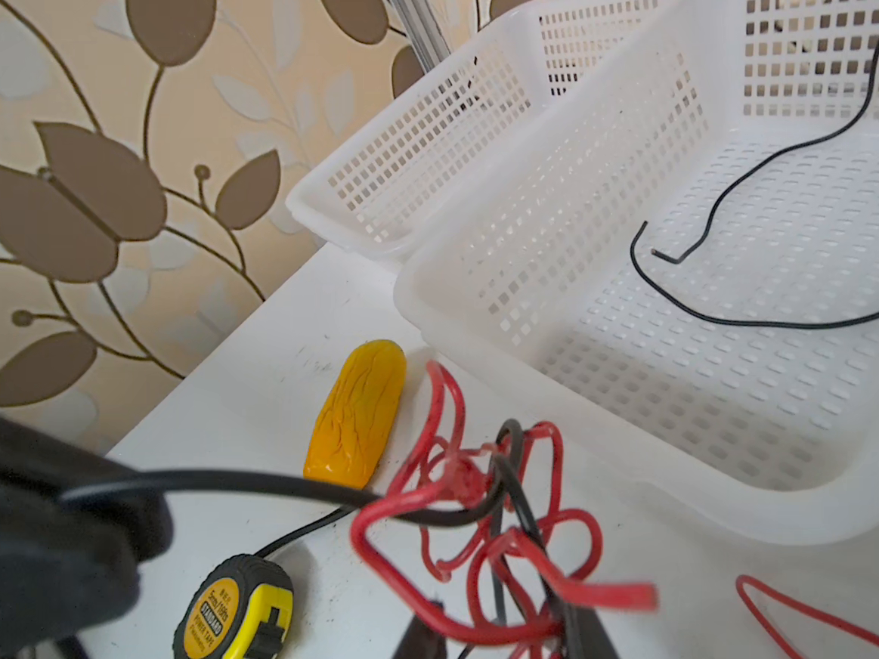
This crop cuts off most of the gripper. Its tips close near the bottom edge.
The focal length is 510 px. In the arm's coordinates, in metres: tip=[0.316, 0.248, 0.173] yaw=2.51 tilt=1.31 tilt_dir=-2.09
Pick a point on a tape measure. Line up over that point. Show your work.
Tape measure: at (229, 634)
Going straight down, the gripper lands at: (496, 625)
Offset right in the image ≈ -0.219 m
Offset up in the image ≈ 0.067 m
Image right, in the arm's axes = (cos(yaw), sin(yaw)) = (cos(2.51), sin(2.51)) = (-0.807, 0.590)
Image up, in the arm's axes = (-sin(yaw), cos(yaw)) = (-0.590, -0.807)
Move = offset right × image right + offset up × image up = -0.219 × (-0.807, 0.590) + 0.067 × (-0.590, -0.807) = (0.137, -0.183) m
New position = tip + move = (0.316, 0.248) + (0.137, -0.183) = (0.453, 0.065) m
Length of the move = √(0.137² + (-0.183)²) = 0.229 m
Lined up already (within 0.02 m)? 0.229 ≥ 0.02, so no
